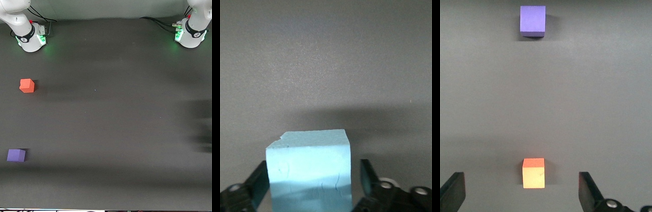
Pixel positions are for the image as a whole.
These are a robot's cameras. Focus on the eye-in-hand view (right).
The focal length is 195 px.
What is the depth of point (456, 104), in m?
0.573
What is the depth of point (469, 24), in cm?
53.6
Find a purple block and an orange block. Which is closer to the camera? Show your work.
Purple block: pixel (533, 20), depth ≈ 47.6 cm
Orange block: pixel (533, 172), depth ≈ 53.2 cm
Comparison: 47.6 < 53.2
Closer: purple block
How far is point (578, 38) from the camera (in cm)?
52.9
